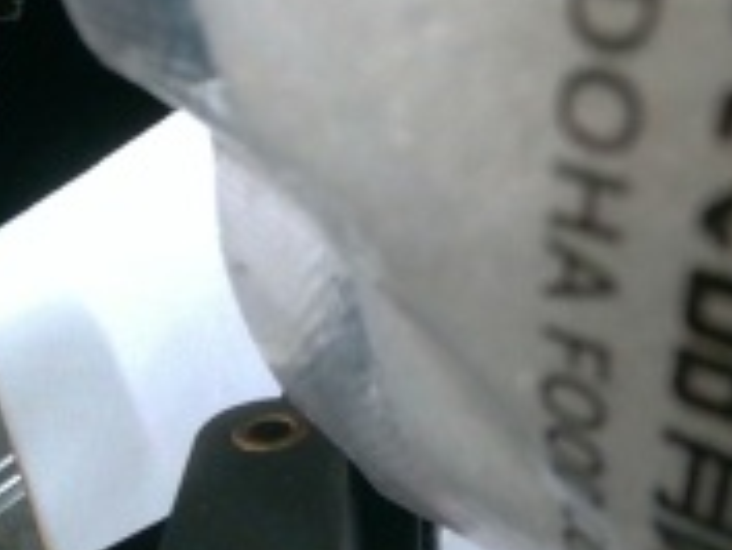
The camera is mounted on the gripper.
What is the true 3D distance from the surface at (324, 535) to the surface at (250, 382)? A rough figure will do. Somewhere around 0.20 meters.
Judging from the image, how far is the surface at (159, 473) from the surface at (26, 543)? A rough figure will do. About 1.02 meters.
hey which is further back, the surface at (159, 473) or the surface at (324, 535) Looks like the surface at (159, 473).
